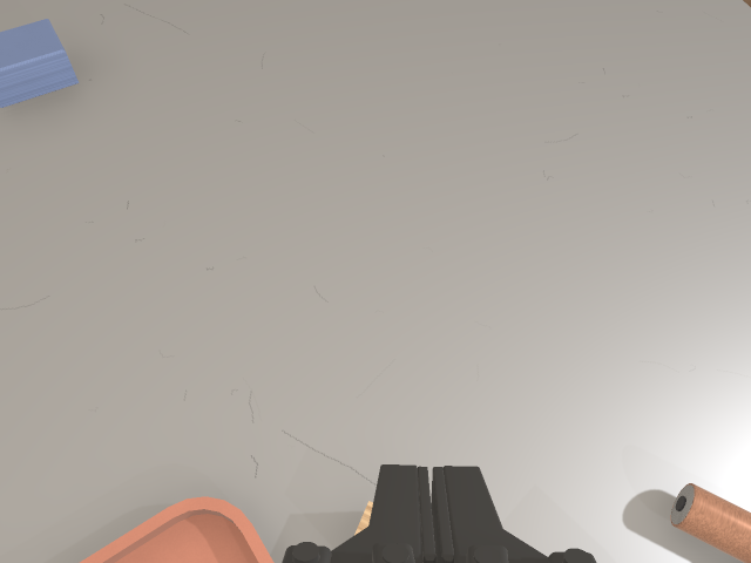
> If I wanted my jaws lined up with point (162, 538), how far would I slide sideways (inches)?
4.1 in to the left
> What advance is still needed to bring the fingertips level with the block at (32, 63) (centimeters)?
approx. 27.6 cm
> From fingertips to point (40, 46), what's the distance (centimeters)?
approx. 36.9 cm
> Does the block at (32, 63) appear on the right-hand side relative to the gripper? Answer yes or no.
no
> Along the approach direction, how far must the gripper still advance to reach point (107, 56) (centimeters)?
approx. 32.1 cm
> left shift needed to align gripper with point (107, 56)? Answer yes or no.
yes
